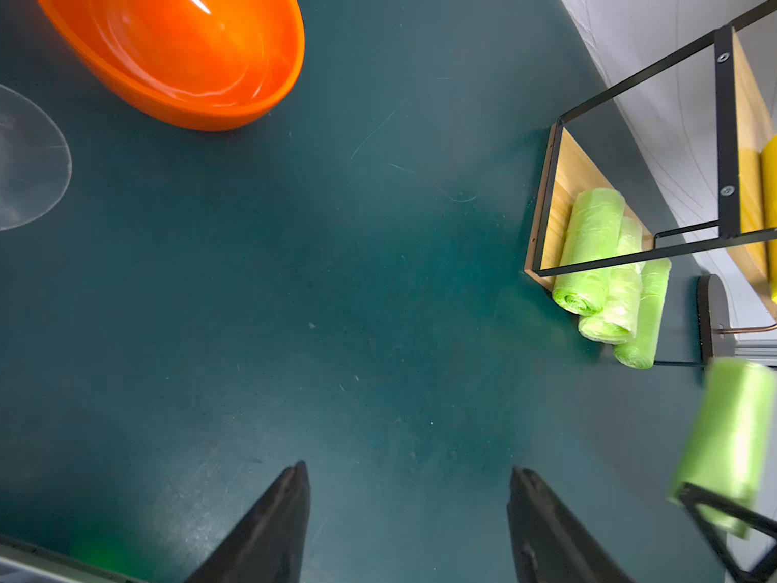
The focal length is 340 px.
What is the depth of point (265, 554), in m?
0.07
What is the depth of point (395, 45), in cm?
30.5
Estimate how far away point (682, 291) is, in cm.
62.2
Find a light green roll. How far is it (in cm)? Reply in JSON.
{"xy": [723, 459], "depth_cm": 28.6}
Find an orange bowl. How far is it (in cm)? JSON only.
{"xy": [200, 62], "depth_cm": 19.9}
